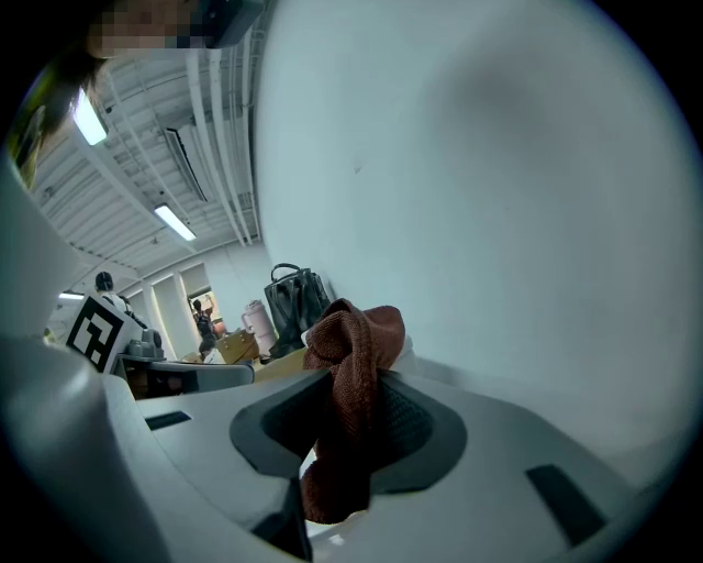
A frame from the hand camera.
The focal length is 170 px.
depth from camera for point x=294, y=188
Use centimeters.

70.6 centimeters

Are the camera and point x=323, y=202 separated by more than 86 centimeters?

nope

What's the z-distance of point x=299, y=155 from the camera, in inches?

21.4 inches

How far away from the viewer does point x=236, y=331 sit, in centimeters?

72.8 centimeters

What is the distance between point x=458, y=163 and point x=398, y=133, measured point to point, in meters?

0.123 meters

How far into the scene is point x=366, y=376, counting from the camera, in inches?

3.2 inches

